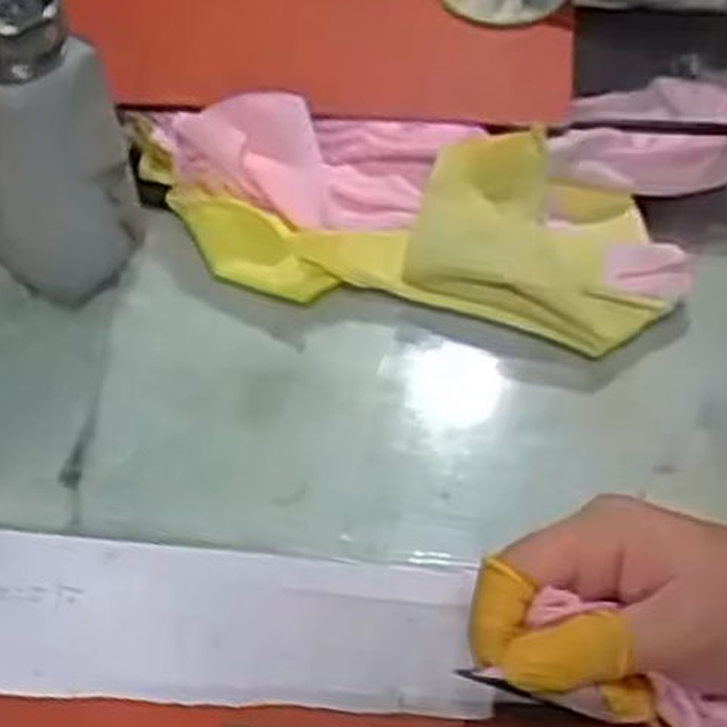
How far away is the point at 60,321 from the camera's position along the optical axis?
1.669ft

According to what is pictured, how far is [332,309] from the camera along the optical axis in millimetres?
510

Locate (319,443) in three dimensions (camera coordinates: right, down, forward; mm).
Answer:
(-18, 32, 463)

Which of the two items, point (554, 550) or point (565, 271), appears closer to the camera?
point (554, 550)

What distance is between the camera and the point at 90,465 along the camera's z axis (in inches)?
18.14

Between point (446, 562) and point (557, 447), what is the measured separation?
2.83 inches

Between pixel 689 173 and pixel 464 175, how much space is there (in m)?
0.104

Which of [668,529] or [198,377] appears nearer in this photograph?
[668,529]

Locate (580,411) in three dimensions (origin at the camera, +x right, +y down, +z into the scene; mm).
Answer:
(87, 21, 476)

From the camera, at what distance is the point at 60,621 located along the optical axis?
407mm

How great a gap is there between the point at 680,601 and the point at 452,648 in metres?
0.088

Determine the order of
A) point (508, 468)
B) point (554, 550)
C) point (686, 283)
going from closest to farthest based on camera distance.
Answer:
point (554, 550) < point (508, 468) < point (686, 283)

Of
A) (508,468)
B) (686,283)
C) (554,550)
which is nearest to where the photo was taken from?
(554,550)

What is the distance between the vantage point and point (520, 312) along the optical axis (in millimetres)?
494

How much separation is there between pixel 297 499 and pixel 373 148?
0.590 ft

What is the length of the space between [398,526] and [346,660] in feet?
0.211

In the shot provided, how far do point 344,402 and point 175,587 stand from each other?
0.109 meters

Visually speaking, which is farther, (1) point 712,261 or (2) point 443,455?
(1) point 712,261

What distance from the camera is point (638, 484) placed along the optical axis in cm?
45.6

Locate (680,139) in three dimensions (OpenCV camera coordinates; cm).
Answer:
(13.9, -9.6, 54.0)

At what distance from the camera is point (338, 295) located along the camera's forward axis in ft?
1.680

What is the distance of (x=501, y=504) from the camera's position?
0.449m

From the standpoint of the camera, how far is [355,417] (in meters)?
0.472
